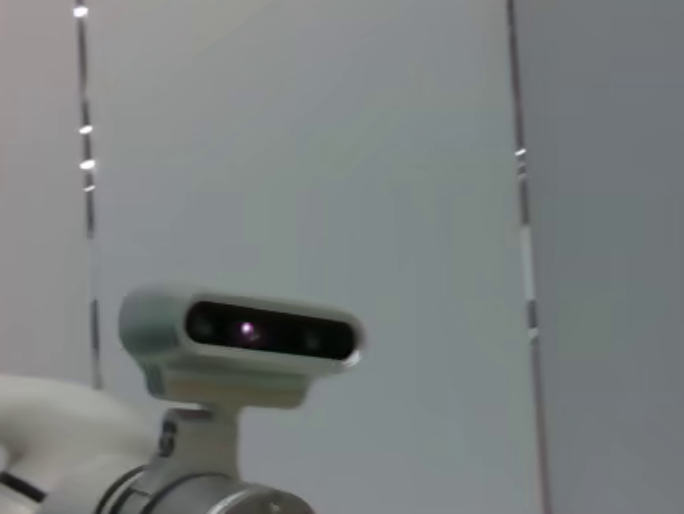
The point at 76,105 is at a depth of 0.843 meters.
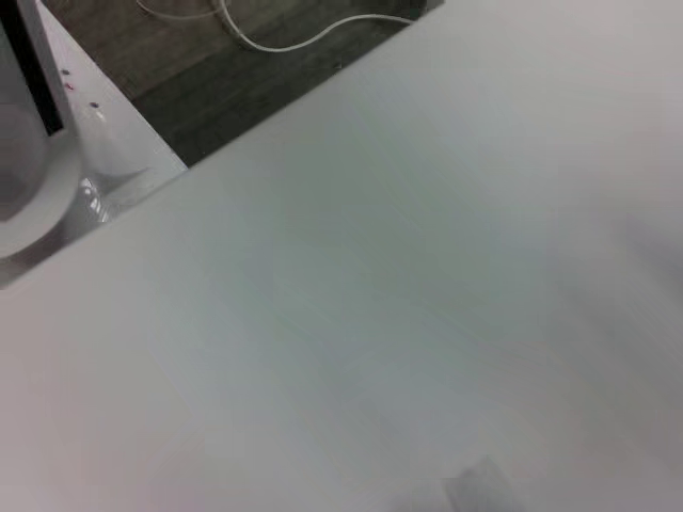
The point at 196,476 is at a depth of 0.201 meters.
